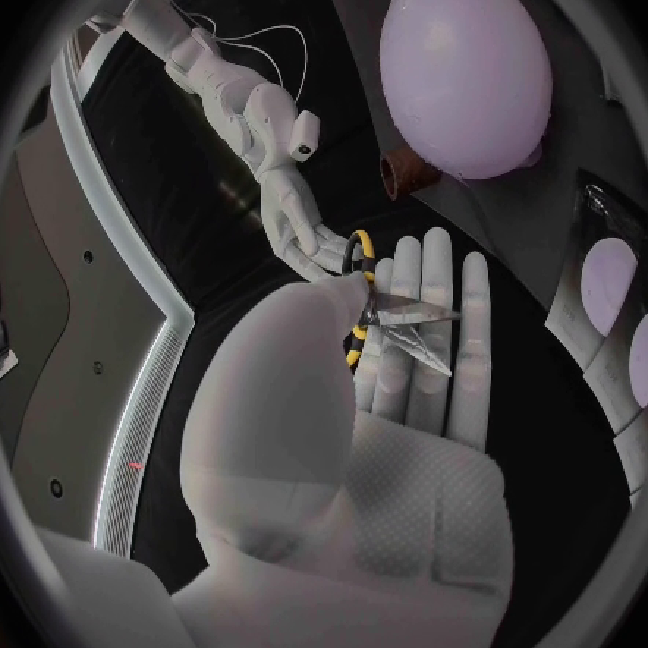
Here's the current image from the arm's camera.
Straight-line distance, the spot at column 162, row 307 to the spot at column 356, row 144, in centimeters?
Roughly 167.5 centimeters

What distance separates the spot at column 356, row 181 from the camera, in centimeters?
Roughly 110.5 centimeters

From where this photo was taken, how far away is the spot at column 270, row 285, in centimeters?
Roughly 124.5 centimeters

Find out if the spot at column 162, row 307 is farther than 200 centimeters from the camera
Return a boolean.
False

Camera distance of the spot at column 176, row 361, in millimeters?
Roughly 1306 millimeters

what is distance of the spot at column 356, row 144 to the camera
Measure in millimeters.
Roughly 975 millimeters

